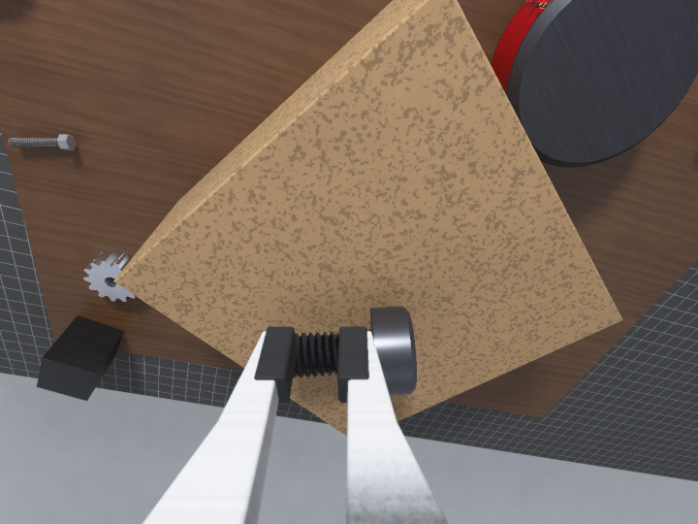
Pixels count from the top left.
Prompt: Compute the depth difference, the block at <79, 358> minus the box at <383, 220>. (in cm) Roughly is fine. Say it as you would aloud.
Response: Twelve centimetres.

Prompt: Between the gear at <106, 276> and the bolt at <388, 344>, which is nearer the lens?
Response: The bolt.

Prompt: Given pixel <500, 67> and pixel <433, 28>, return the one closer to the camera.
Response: Pixel <433, 28>.

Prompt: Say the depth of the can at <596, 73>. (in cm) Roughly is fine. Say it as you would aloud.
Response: Sixteen centimetres.

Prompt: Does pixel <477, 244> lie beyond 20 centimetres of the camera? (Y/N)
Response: N.

